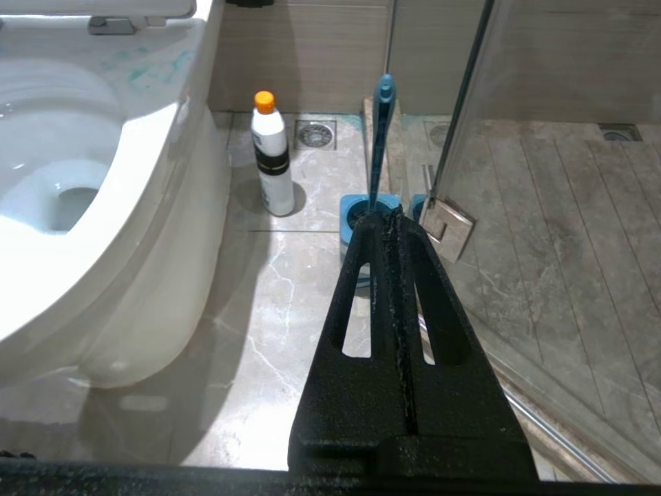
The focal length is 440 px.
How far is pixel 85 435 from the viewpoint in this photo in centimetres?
72.4

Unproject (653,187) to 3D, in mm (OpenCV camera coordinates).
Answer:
(267, -50, 356)

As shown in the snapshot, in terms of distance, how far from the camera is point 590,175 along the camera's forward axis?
38.5cm

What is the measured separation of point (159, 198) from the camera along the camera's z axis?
0.504 m

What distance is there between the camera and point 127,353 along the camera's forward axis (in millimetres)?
696

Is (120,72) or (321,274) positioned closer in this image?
(120,72)

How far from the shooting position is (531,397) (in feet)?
2.358

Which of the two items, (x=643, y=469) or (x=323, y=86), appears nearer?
(x=643, y=469)

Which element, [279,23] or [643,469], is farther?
[279,23]

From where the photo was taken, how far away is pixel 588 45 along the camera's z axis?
322 millimetres

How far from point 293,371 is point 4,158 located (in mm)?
538

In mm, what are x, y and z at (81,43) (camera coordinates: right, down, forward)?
(-331, -273, 602)

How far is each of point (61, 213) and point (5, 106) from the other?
163 millimetres

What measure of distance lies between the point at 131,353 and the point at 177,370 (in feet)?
0.344

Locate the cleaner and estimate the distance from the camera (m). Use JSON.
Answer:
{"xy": [271, 158], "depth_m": 0.806}

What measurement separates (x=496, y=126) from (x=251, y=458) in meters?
0.599

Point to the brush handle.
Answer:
[381,137]

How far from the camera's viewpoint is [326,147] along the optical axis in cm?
106.8

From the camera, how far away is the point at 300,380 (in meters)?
0.766
